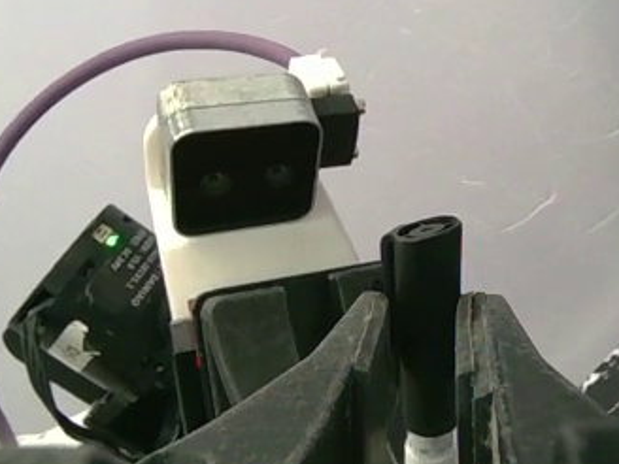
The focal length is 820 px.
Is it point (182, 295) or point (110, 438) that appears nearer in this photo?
point (182, 295)

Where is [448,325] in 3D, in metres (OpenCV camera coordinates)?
(0.024, 0.016, 0.137)

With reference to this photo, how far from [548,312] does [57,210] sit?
44.7 cm

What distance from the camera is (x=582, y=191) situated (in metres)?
0.733

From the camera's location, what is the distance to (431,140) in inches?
28.36

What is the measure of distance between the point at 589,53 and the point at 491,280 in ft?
0.741

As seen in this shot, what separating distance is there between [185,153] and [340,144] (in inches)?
1.98

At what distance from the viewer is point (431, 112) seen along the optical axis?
28.08 inches

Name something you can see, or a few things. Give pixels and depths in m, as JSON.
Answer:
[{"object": "black cap", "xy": [427, 281], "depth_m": 0.137}]

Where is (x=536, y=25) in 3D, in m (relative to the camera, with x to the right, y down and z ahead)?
(0.199, -0.182, 0.692)

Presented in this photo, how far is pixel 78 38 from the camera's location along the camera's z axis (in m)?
0.700

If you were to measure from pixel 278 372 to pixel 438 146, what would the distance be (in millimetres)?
527

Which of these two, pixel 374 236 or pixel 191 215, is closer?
pixel 191 215

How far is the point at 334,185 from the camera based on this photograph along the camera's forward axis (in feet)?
2.399

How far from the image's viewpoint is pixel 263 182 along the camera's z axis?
0.794 feet

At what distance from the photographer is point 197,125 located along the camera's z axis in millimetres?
225

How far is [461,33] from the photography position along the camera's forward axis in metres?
0.695

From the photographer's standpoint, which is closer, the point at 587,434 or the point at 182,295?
the point at 587,434
